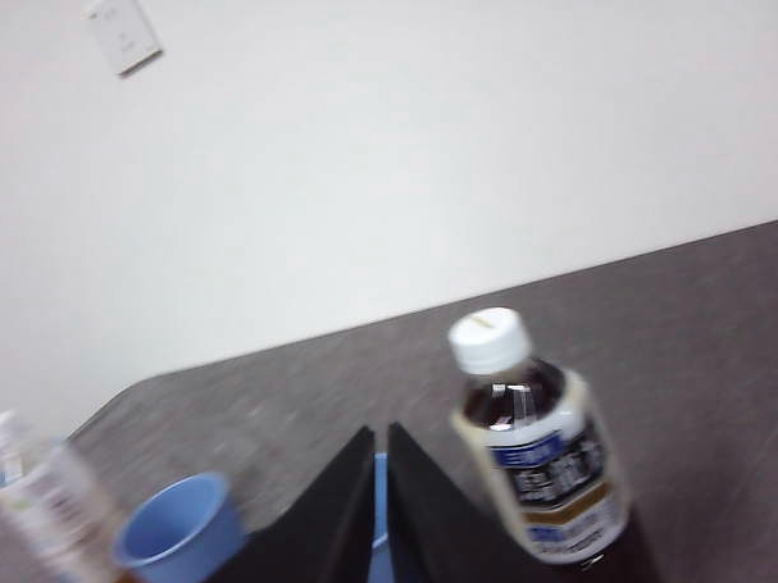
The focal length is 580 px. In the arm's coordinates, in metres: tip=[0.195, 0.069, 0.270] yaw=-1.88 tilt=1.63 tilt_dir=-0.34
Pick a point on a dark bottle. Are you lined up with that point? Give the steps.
Dark bottle: pixel (542, 450)
Where the gripper would land if lowered straight down: below the image
Offset right in the image ≈ 0.034 m
Offset up in the image ≈ 0.100 m
Image right, in the arm's axes = (cos(yaw), sin(yaw)) = (cos(-1.88), sin(-1.88)) = (-0.304, -0.953)
Image up, in the arm's axes = (-sin(yaw), cos(yaw)) = (0.953, -0.304)
Move = offset right × image right + offset up × image up = 0.034 × (-0.304, -0.953) + 0.100 × (0.953, -0.304) = (0.085, -0.063) m
Target = tip + move = (0.195, 0.069) + (0.085, -0.063) = (0.280, 0.006) m
Length of the move = √(0.085² + (-0.063)²) = 0.106 m
Lined up (within 0.02 m)? 0.106 ≥ 0.02, so no
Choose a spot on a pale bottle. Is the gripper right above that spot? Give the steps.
Pale bottle: pixel (40, 513)
Where the gripper would land if lowered straight down: below the image
Offset right in the image ≈ -0.313 m
Offset up in the image ≈ 0.255 m
Image right, in the arm's axes = (cos(yaw), sin(yaw)) = (cos(-1.88), sin(-1.88)) = (-0.304, -0.953)
Image up, in the arm's axes = (-sin(yaw), cos(yaw)) = (0.953, -0.304)
Move = offset right × image right + offset up × image up = -0.313 × (-0.304, -0.953) + 0.255 × (0.953, -0.304) = (0.338, 0.221) m
Target = tip + move = (0.195, 0.069) + (0.338, 0.221) = (0.533, 0.290) m
Length of the move = √(0.338² + 0.221²) = 0.404 m
Lined up (within 0.02 m)? 0.404 ≥ 0.02, so no
